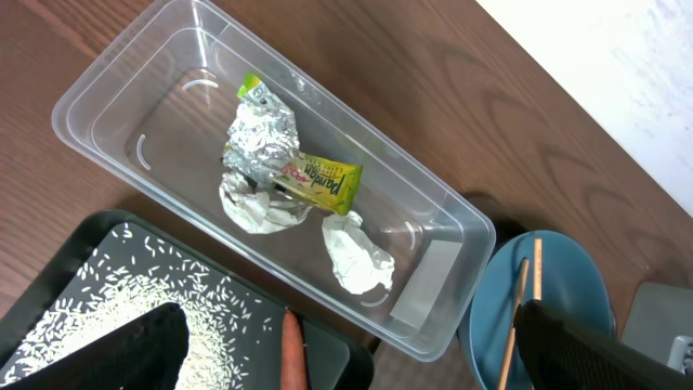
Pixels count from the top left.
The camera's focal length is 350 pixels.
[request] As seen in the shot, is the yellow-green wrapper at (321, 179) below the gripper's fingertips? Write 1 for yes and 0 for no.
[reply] 0.
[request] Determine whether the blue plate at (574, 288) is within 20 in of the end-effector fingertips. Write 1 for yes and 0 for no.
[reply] 1
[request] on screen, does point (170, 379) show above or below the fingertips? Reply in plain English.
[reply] Point (170, 379) appears below the fingertips in the 2D image.
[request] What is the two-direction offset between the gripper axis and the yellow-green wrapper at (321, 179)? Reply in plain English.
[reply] The sideways and vertical offset from the gripper's axis to the yellow-green wrapper at (321, 179) is 1.0 in to the left and 2.2 in down.
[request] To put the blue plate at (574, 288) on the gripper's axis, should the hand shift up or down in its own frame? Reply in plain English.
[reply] To aim directly at the blue plate at (574, 288), the end effector must shift, in its own frame, down.
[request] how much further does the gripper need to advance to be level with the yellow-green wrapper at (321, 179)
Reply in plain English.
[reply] Something like 8.9 in.
